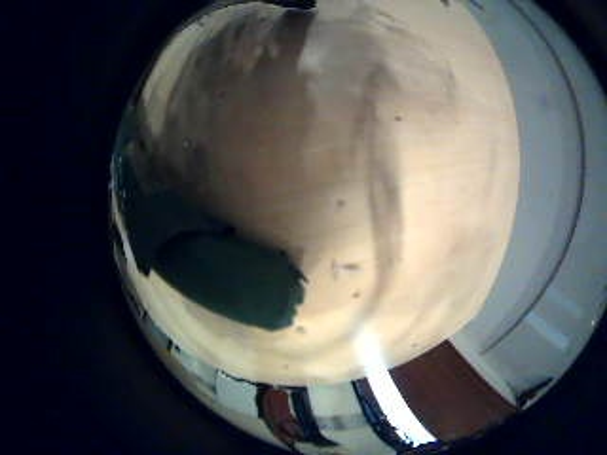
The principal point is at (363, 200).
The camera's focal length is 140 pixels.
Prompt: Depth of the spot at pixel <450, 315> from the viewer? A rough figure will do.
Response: It's 127 millimetres away.

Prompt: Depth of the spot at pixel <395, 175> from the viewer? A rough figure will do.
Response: It's 62 millimetres away.

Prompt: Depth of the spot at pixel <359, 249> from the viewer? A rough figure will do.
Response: It's 64 millimetres away.

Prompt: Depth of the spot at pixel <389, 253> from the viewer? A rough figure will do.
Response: It's 70 millimetres away.

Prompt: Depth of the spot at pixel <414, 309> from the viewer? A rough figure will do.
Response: It's 94 millimetres away.

